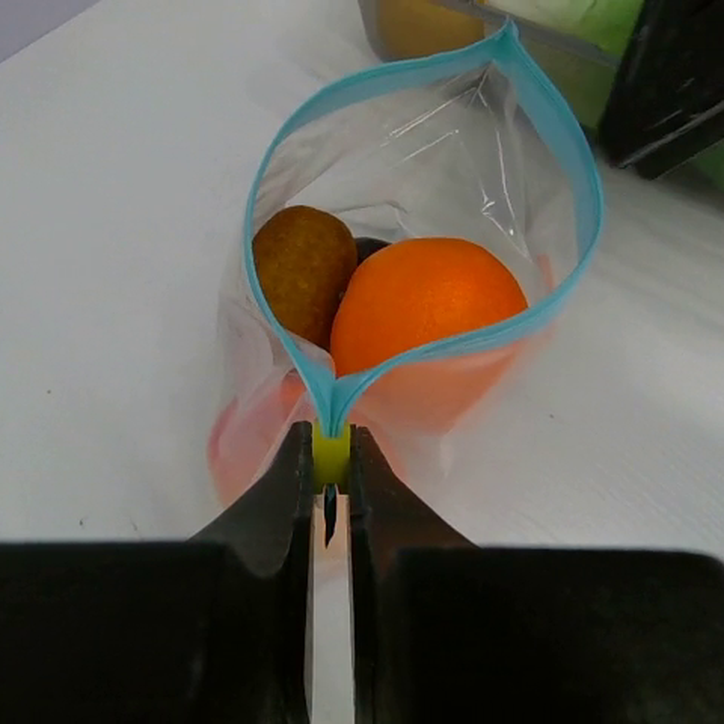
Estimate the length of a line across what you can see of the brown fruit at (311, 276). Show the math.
Physical size ≈ 3.7 cm
Endpoints: (255, 258), (345, 287)
Size in pixels = √((345 − 255)² + (287 − 258)²) = 95 px
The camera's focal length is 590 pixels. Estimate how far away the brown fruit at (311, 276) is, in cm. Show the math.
Distance = focal length × physical size / size in pixels = 590 × 3.7 / 95 = 23.0 cm
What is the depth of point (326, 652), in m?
0.264
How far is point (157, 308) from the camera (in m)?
0.349
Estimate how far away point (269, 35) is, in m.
0.442
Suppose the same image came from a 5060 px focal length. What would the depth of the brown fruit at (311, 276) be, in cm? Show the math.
Distance = focal length × physical size / size in pixels = 5060 × 3.7 / 95 = 197.1 cm
